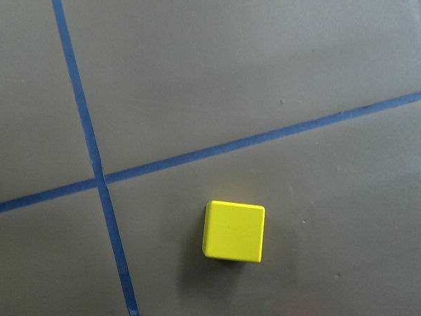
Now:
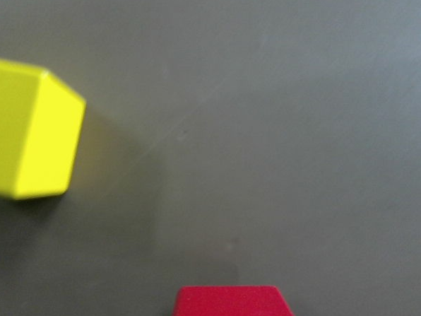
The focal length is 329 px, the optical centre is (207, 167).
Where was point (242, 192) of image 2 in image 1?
[338, 248]
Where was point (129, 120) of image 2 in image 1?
[277, 215]
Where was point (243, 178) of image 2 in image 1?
[338, 241]
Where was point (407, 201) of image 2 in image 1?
out of view
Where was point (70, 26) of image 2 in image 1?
[243, 168]
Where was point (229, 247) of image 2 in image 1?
[335, 278]
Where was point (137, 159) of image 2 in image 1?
[283, 235]
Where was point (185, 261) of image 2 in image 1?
[313, 287]
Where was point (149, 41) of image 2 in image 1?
[283, 173]
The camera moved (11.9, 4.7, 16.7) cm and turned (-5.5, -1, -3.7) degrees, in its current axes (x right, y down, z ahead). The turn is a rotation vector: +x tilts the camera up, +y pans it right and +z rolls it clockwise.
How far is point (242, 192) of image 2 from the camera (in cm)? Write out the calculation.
Same point in image 1: (338, 248)
Lens distortion: small
With the camera's turn undone = (338, 248) rotated by (5.5, 1, 3.7) degrees = (338, 224)
Disparity in x = 338 - 242 = 96 px
Pixels from centre = 338 - 207 = 131 px
Depth = (focal length · move right - pixels from centre · move ahead) / disparity = (329 · 11.9 - 131 · 16.7) / 96 = (3915.1 - 2187.7) / 96 = 1727.4 / 96 = 18.0 cm
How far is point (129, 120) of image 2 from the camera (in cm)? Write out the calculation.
Same point in image 1: (277, 215)
Lens distortion: small
With the camera's turn undone = (277, 215) rotated by (5.5, 1, 3.7) degrees = (280, 188)
Disparity in x = 280 - 129 = 151 px
Pixels from centre = 280 - 207 = 73 px
Depth = (focal length · move right - pixels from centre · move ahead) / disparity = (329 · 11.9 - 73 · 16.7) / 151 = (3915.1 - 1219.1) / 151 = 2696 / 151 = 17.9 cm
